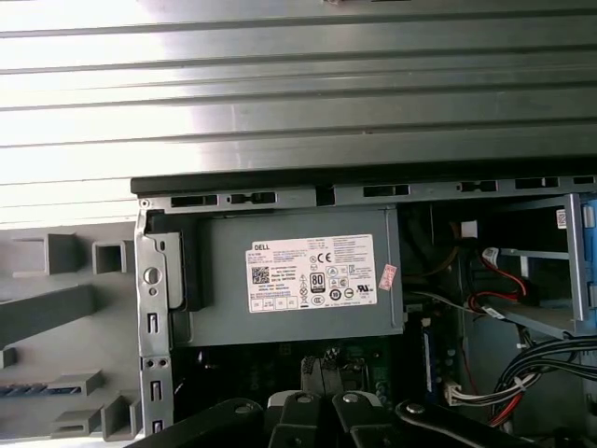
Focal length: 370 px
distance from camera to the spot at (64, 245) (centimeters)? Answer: Its depth is about 35.4 cm.
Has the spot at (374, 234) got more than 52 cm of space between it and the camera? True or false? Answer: false
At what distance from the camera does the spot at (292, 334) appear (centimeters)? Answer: Depth: 22.2 cm.
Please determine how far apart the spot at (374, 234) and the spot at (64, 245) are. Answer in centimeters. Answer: It's about 30.1 cm.
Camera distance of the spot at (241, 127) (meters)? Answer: Its depth is about 0.383 m.
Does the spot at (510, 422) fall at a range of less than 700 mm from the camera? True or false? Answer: true
